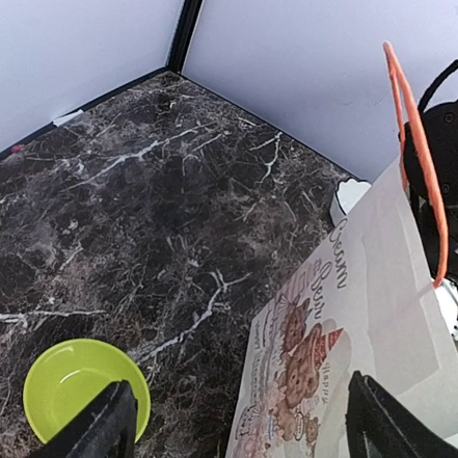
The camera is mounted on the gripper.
<question>Fingertip proximity: the lime bowl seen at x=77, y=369 or the bag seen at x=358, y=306?
[a] the lime bowl [b] the bag</question>
<answer>b</answer>
